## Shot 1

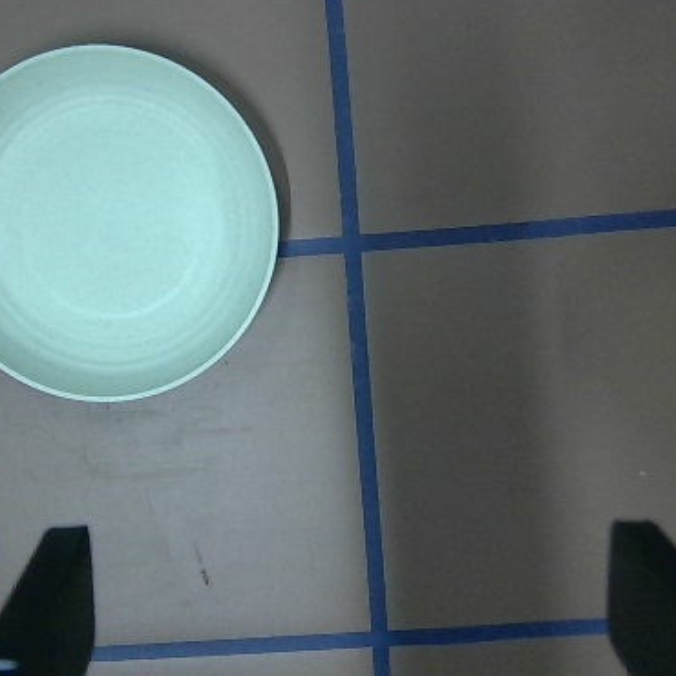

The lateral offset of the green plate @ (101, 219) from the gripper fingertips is five inches left.
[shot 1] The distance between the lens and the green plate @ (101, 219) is twenty inches.
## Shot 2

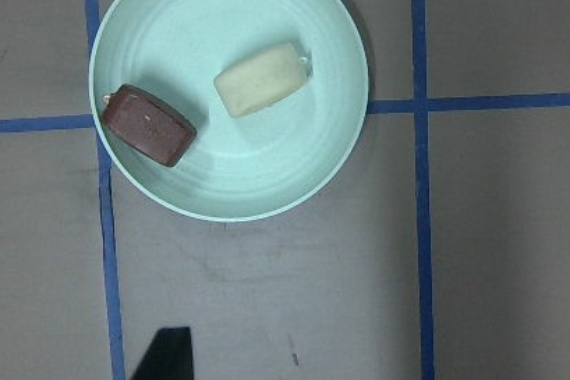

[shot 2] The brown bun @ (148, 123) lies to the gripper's left.
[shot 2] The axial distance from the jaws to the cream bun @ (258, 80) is twelve inches.
